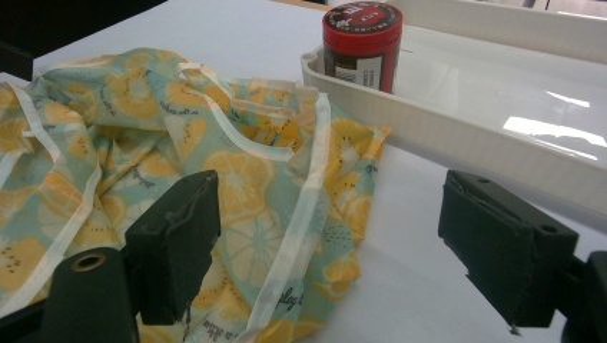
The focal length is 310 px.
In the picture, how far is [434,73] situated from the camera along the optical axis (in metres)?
0.319

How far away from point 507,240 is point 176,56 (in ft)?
0.986

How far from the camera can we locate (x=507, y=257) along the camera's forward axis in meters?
0.070

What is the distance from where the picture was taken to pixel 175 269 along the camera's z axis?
0.227 feet

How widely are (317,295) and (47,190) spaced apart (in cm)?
18.0

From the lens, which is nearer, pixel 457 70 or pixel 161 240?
pixel 161 240

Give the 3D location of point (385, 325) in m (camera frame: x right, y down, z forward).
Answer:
(0.046, 0.086, 0.173)

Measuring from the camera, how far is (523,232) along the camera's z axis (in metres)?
0.066

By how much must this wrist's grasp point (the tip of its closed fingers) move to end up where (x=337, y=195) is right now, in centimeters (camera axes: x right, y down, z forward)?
(1.3, 0.9, 8.8)

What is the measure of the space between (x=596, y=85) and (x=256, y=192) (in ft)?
1.068

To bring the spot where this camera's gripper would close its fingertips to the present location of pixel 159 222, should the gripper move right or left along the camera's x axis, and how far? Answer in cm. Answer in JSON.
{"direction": "left", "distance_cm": 4.1}

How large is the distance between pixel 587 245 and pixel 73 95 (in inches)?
15.87

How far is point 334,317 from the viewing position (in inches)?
7.01

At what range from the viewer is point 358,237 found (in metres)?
0.190

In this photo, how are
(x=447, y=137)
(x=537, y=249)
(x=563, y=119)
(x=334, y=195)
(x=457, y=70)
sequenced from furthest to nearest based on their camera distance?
(x=457, y=70) > (x=563, y=119) > (x=447, y=137) > (x=334, y=195) > (x=537, y=249)

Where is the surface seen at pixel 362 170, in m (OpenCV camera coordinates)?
(0.041, 0.000, 0.215)

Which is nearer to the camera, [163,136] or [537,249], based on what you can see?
[537,249]

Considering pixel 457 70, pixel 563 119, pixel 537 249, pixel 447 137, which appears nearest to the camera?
pixel 537 249

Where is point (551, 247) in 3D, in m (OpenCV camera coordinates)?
(0.051, 0.016, 0.064)

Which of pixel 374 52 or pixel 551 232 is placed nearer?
pixel 551 232

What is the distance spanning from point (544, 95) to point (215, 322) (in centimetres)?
32.5

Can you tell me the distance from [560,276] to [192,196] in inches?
3.37

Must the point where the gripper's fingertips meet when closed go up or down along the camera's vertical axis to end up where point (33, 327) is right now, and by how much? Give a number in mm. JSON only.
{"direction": "down", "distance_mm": 23}

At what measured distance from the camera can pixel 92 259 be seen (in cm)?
6.4

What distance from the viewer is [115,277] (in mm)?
59

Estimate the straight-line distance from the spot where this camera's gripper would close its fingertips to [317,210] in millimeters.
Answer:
40

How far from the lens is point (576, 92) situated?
27.8 centimetres
